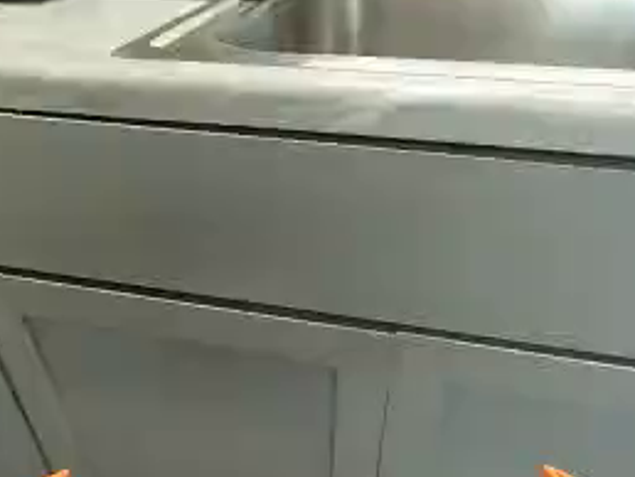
(1) Say how far the steel sink at <550, 23> is from the spot at <87, 276>. A rough figure will do.
Solution: 0.64 m
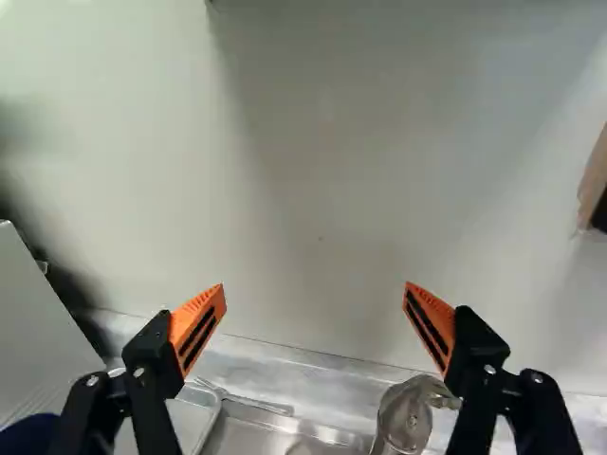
(2) Say how far the spot at <257, 439> is from the spot at <78, 372>. A rough figure will do.
Solution: 0.31 m
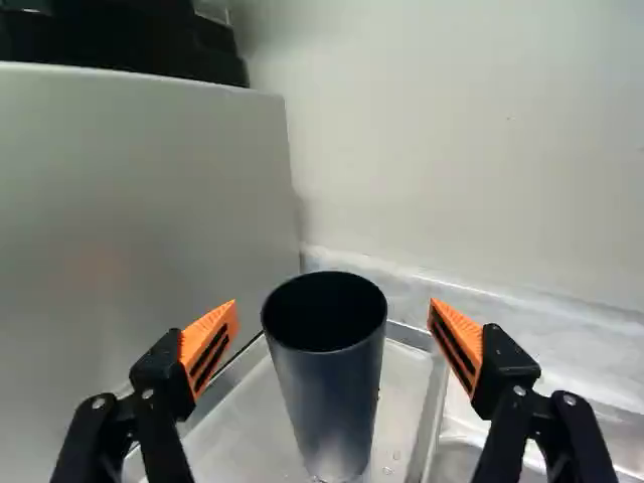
(3) Say how far the wall at <462, 151> is from the metal tray at <242, 428>. A rough figure will do.
Solution: 0.40 m
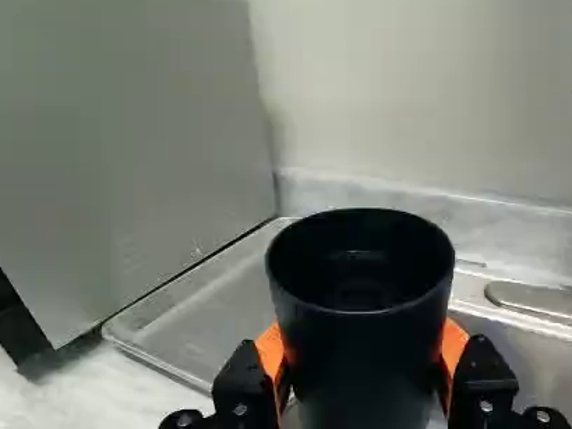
(4) Say how far the tray at <208, 312> is from the spot at <43, 141>. A rough figure will do.
Solution: 0.22 m
